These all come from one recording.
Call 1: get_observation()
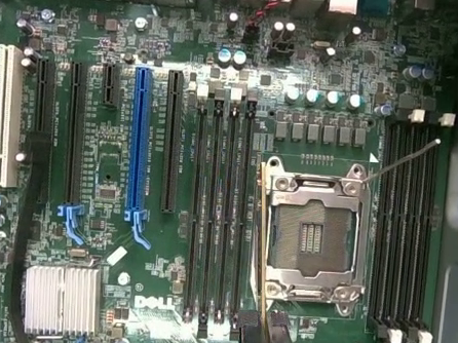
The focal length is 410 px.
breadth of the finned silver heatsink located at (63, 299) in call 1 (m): 0.046
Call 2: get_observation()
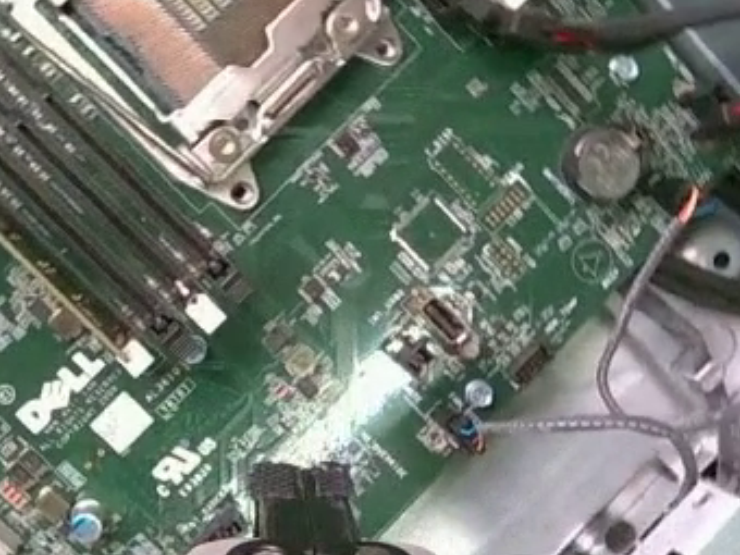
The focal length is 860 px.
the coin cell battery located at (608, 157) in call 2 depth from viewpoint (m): 0.240
